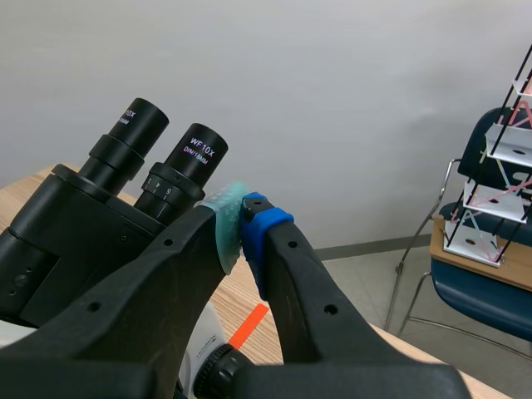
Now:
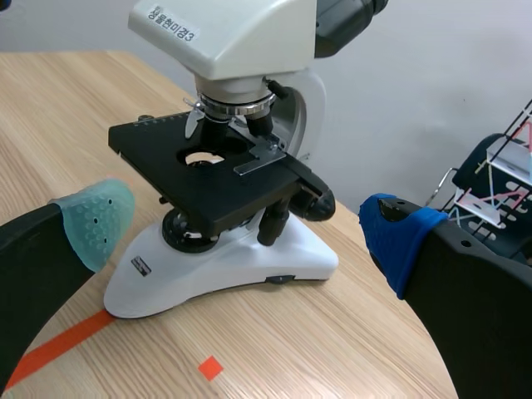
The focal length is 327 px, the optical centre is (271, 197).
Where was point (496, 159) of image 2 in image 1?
[499, 146]
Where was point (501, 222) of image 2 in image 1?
[525, 215]
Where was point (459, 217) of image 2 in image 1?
[473, 218]
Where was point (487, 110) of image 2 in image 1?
[475, 83]
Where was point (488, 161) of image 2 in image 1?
[489, 153]
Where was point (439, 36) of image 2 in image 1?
[394, 25]
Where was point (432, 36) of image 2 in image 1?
[386, 27]
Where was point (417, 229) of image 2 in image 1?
on the gripper
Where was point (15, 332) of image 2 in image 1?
on the gripper
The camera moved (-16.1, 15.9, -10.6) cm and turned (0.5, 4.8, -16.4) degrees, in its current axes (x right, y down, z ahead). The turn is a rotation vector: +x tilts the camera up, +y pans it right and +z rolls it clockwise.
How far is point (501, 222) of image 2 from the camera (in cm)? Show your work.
Same point in image 1: (525, 215)
Lens distortion: small
Corrected for the turn = (525, 215) rotated by (-0.5, -4.8, 16.4) degrees = (470, 280)
Shift in y = 280 - 222 = 58 px
Pixels from centre = 280 - 197 = 83 px
Depth = (focal length * move down - pixels from centre * move ahead) / shift = (327 * 15.9 - 83 * (-10.6)) / 58 = (5199.3 - (-879.8)) / 58 = 6079.1 / 58 = 104.8 cm
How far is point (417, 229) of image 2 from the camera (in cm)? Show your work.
Same point in image 1: it moves with the camera, so can't triangulate
Depth: about 9.2 cm
